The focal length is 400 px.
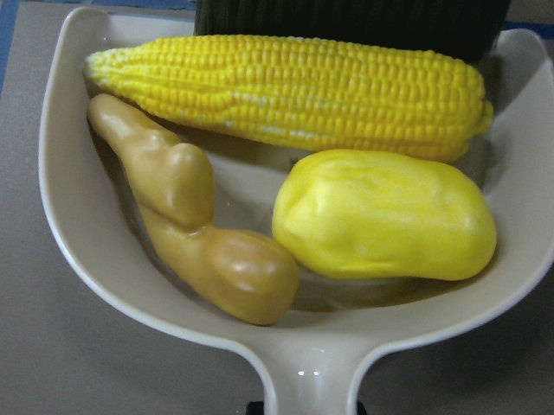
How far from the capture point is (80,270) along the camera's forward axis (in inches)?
5.79

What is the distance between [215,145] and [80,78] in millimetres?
71

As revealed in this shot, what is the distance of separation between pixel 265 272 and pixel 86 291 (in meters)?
0.108

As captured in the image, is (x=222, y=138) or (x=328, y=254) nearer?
(x=328, y=254)

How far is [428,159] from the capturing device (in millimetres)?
180

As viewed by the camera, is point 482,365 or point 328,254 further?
point 482,365

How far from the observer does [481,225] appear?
6.11 inches

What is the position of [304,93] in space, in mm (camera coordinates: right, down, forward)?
(11, -49, 171)

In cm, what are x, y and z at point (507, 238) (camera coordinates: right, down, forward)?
(10.0, 1.2, 17.5)

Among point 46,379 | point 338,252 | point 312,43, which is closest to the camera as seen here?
point 338,252

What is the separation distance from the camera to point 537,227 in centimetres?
16.3

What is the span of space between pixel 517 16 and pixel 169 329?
25.2cm

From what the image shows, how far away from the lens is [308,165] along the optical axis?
0.166 metres

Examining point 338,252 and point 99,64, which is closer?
point 338,252

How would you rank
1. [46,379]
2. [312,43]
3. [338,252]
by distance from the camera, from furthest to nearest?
1. [46,379]
2. [312,43]
3. [338,252]

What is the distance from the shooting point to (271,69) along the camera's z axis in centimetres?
17.2

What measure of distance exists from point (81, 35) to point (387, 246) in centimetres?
17.7

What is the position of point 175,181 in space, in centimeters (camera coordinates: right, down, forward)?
(-4.0, -1.1, 16.0)

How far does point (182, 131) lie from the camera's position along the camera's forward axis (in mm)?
207

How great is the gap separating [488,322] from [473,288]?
5.6cm

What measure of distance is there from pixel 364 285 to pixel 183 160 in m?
0.101

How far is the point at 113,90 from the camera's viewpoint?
18.8cm

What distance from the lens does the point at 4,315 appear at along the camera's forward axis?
20.0cm
